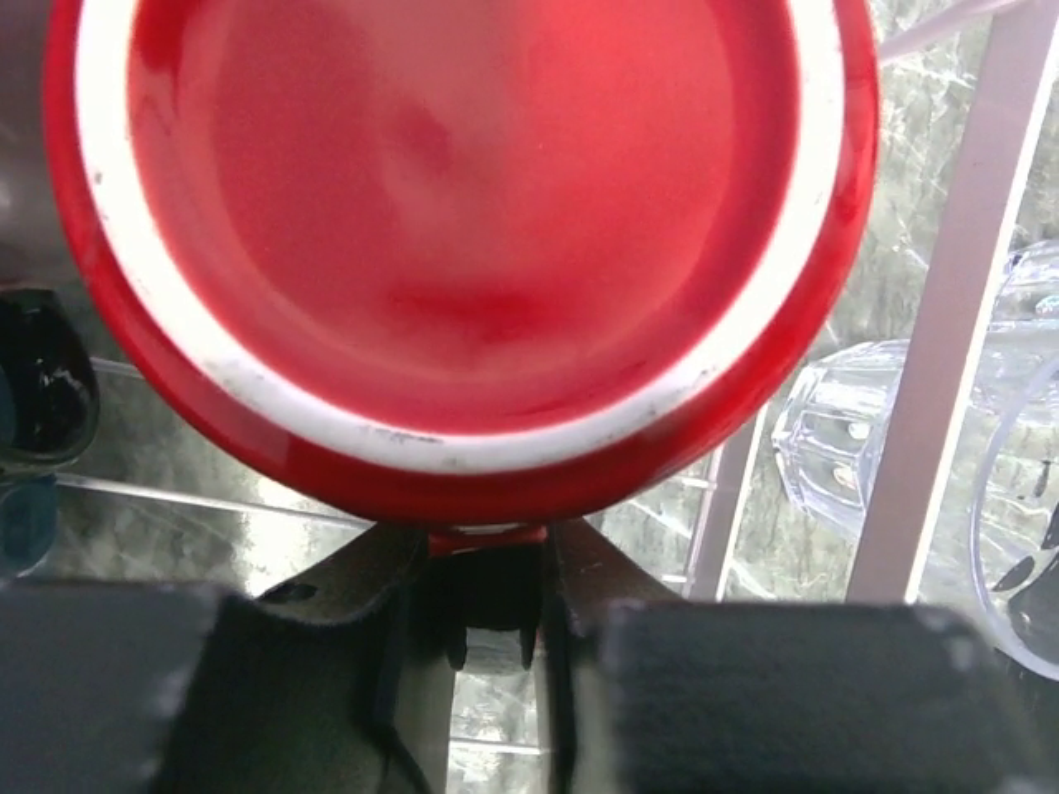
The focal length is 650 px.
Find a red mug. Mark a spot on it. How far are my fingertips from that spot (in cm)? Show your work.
Where the fingertips would meet: at (501, 478), depth ≈ 14.9 cm
Red mug: at (465, 263), depth ≈ 7.5 cm
Forward = object depth - fingertip depth = 7.5 - 14.9 = -7.4 cm
Right of the fingertips ≈ -0.1 cm
Down from the fingertips ≈ -3.4 cm
Straight-line distance = sqrt(forward^2 + right^2 + down^2) = sqrt((-7.4)^2 + (-0.1)^2 + (-3.4)^2) = 8.1 cm
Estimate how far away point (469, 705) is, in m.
0.214
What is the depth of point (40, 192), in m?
0.094
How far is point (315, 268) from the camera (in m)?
0.074
